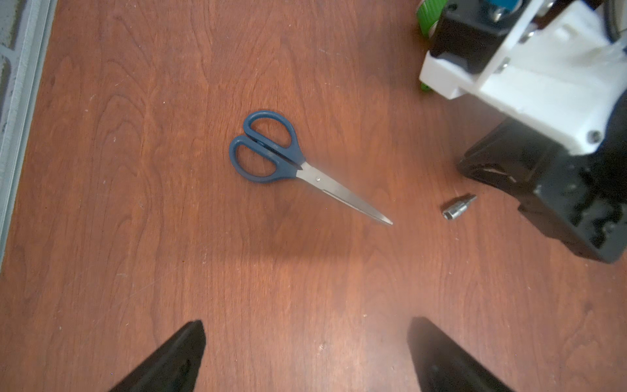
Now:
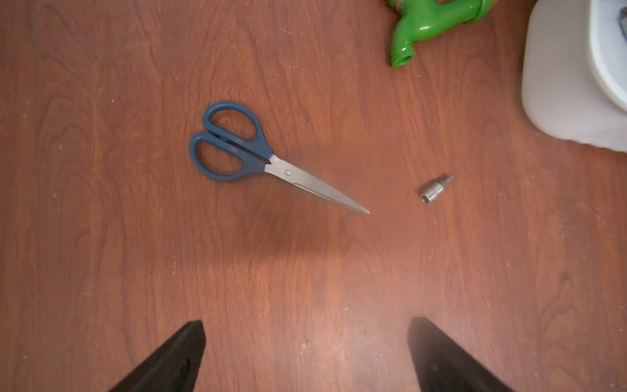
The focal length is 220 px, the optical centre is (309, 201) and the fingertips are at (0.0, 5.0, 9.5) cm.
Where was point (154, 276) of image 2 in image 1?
[185, 265]
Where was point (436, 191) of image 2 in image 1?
[459, 209]
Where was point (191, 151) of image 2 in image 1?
[230, 152]
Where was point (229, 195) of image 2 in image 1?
[260, 196]
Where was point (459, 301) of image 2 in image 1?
[478, 319]
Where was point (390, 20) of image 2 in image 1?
[422, 47]
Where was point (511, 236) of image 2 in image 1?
[533, 260]
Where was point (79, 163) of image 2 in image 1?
[129, 155]
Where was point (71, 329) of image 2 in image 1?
[104, 307]
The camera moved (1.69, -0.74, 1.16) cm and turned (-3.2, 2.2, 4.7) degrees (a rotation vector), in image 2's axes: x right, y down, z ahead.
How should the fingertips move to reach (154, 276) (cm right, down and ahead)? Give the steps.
Same point in image 1: (185, 265)
Lens distortion: small
With the camera's turn undone = (185, 265) rotated by (3.2, -2.2, -4.7) degrees = (181, 263)
Shift in x = 181 - 154 = 27 px
Pixels from centre = 181 - 309 = -128 px
Depth = (focal length × move right - pixels from centre × move ahead) / shift = (220 × 1.69 - (-128) × 1.16) / 27 = (371.8 - (-148.48)) / 27 = 520.28 / 27 = 19.3 cm
Right of the camera ≈ -13.6 cm
Down from the camera ≈ 6.2 cm
From the fingertips = (right, down, depth) - fingertips = (-13.6, 6.2, 19.3) - (0.0, 5.0, 9.5) = (-13.6, 1.2, 9.8) cm
Is that point where the fingertips would close? no
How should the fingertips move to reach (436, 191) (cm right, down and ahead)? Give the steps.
Same point in image 1: (459, 209)
Lens distortion: small
With the camera's turn undone = (459, 209) rotated by (3.2, -2.2, -4.7) degrees = (447, 185)
Shift in x = 447 - 436 = 11 px
Pixels from centre = 447 - 309 = 138 px
Depth = (focal length × move right - pixels from centre × move ahead) / shift = (220 × 1.69 - 138 × 1.16) / 11 = (371.8 - 160.08) / 11 = 211.72 / 11 = 19.2 cm
Right of the camera = (x - centre x) × depth / focal length = (436 - 309) × 19.2 / 220 = 11.1 cm
Down from the camera = (y - centre y) × depth / focal length = (191 - 201) × 19.2 / 220 = -0.9 cm
From the fingertips = (right, down, depth) - fingertips = (11.1, -0.9, 19.2) - (0.0, 5.0, 9.5) = (11.1, -5.9, 9.7) cm
Is that point where the fingertips would close? no
